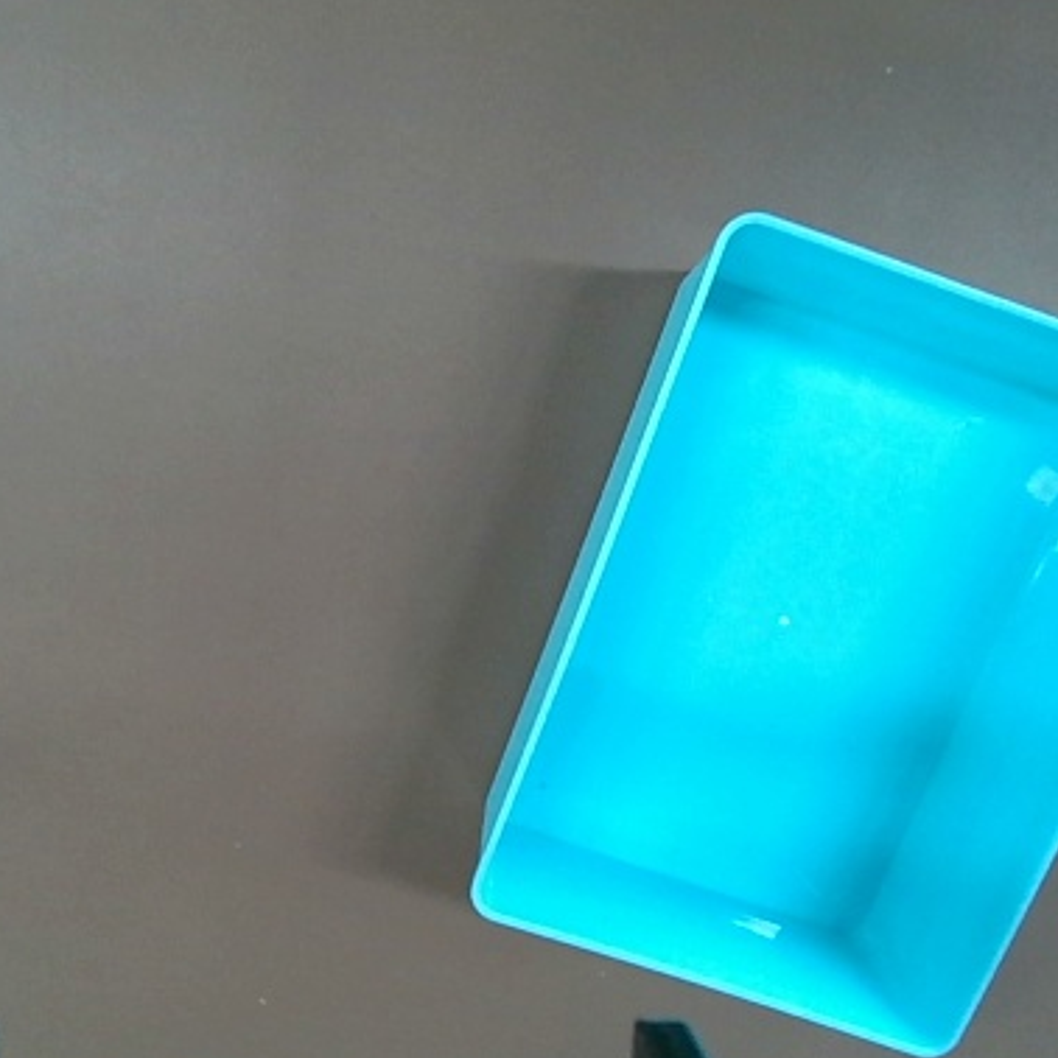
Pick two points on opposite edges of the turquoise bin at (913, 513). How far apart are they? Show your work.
Physical size ≈ 32.0 cm
Edges: (738, 993), (998, 299)
Apparent size = sqrt((998 - 738)^2 + (993 - 299)^2) = 741 px
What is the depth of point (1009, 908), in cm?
47.5
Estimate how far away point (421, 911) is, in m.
0.61
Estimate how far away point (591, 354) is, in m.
0.54
